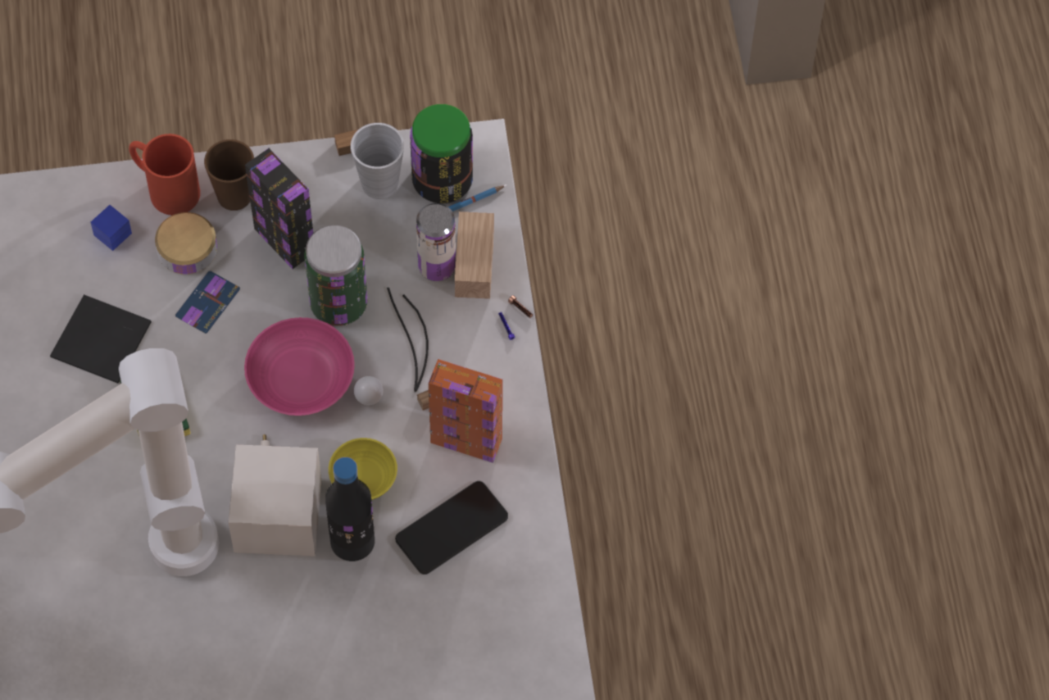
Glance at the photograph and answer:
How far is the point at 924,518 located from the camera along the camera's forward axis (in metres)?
4.92

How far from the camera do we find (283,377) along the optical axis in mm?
3970

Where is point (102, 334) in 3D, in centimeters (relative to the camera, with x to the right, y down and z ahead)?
(-58.5, -2.2, 399.6)

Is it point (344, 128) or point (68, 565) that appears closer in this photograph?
point (68, 565)

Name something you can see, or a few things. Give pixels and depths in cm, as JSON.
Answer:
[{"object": "bowl", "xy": [369, 464], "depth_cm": 391.1}]

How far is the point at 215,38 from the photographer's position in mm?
5345

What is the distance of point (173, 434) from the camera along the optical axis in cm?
351.0

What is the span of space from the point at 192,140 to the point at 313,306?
52.31 inches

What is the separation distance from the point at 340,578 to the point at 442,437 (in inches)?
9.33

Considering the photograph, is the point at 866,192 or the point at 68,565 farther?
the point at 866,192

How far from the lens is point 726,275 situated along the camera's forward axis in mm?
5128

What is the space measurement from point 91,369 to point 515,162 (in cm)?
143.4

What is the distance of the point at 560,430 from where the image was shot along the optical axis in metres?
4.98

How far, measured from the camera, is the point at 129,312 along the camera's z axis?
4012mm

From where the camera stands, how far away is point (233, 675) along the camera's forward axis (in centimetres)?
377.4

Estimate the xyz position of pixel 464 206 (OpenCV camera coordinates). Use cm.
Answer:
(-8.5, -20.4, 409.6)

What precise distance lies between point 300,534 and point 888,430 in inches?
59.85

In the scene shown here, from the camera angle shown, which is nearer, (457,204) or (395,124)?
(457,204)
